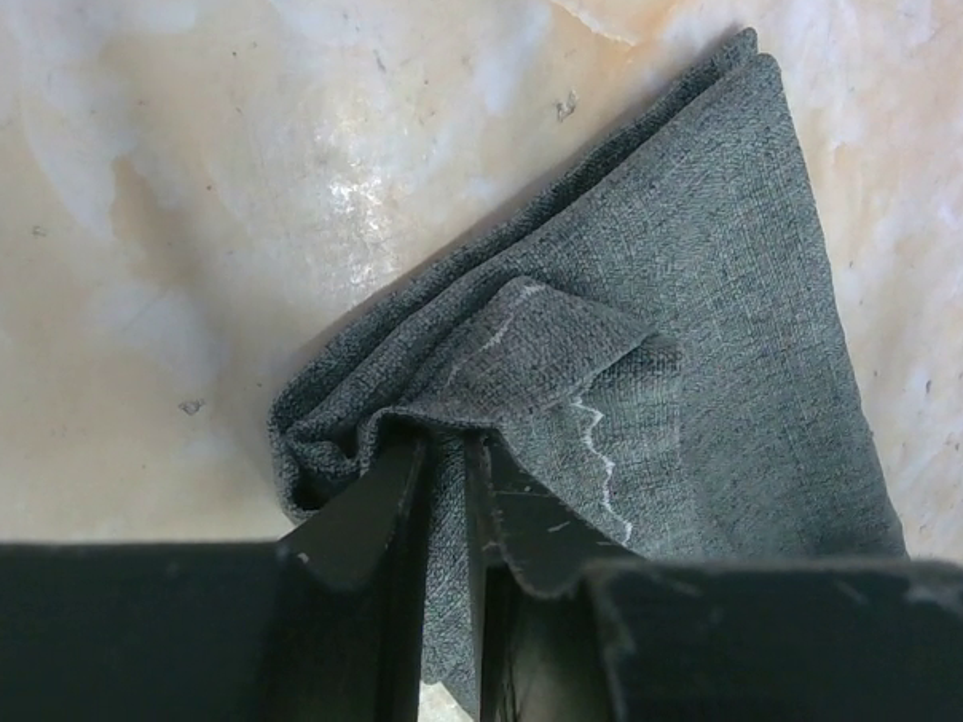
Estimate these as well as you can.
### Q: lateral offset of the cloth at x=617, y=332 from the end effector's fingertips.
1.5 in right

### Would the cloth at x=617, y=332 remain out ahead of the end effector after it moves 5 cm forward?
Nope

